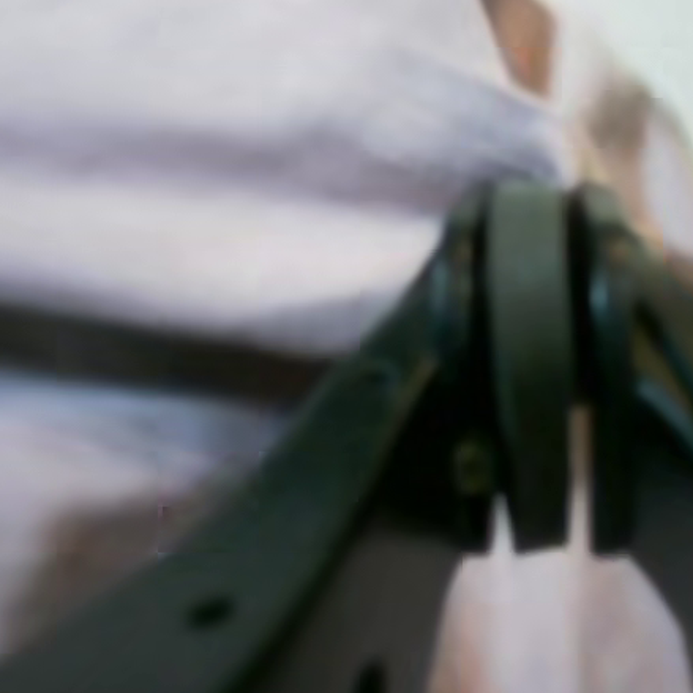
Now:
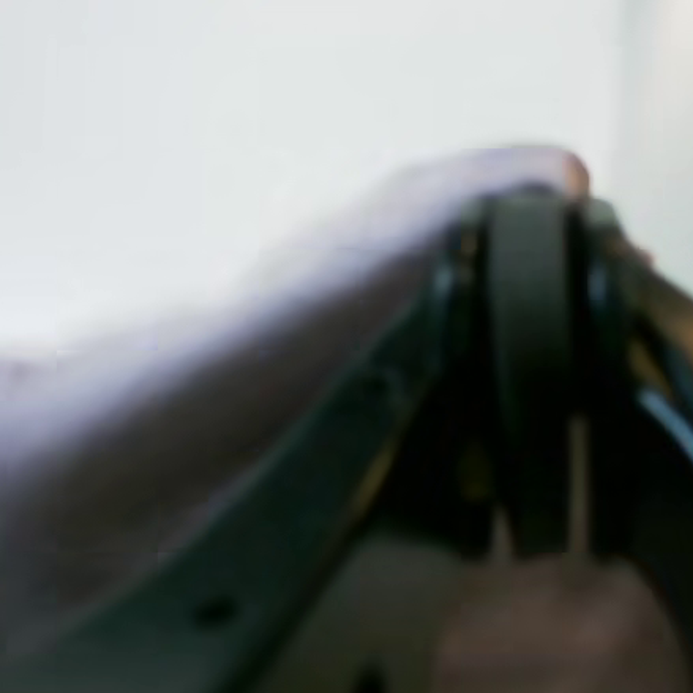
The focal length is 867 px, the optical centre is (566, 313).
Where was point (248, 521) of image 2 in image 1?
on the gripper
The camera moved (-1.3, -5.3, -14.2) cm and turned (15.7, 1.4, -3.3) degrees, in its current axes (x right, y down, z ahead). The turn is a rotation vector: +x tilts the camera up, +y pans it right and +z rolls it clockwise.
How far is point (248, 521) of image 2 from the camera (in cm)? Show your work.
In image 1: it moves with the camera, so can't triangulate
Depth ~ 6.7 cm
